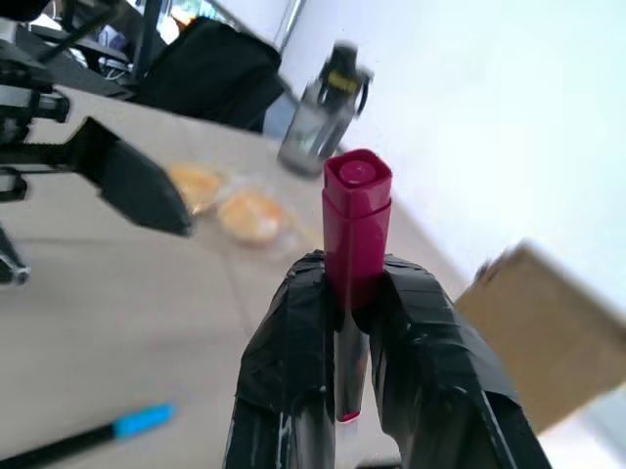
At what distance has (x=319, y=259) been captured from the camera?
0.091m

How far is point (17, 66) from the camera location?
0.158 metres

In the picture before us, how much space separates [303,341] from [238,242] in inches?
14.30

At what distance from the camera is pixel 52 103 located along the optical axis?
167mm

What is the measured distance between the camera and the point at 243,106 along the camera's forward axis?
0.880 meters

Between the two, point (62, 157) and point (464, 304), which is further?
point (464, 304)

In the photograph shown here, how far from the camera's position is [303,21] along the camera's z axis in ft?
3.873

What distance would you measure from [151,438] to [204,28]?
0.924 m

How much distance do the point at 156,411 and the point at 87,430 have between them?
1.52 inches

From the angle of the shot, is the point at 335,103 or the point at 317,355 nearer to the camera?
the point at 317,355

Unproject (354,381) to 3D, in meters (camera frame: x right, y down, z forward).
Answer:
(0.011, 0.035, 0.091)

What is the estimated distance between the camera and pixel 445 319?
65mm

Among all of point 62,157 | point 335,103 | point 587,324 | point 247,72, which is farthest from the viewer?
point 247,72

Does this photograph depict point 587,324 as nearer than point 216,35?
Yes

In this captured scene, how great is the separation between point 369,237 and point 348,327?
22 mm

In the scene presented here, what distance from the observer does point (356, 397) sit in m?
0.097

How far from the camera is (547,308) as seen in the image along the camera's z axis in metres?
0.316

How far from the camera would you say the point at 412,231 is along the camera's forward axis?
2.231 ft

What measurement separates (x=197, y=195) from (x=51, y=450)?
0.251 m

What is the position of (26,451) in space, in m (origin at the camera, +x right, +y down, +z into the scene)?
(-0.146, 0.114, 0.200)

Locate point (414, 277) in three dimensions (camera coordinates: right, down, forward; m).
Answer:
(0.022, 0.009, 0.078)

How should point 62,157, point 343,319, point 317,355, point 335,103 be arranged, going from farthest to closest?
point 335,103 > point 62,157 > point 343,319 > point 317,355

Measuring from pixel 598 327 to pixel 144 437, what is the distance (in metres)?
0.330
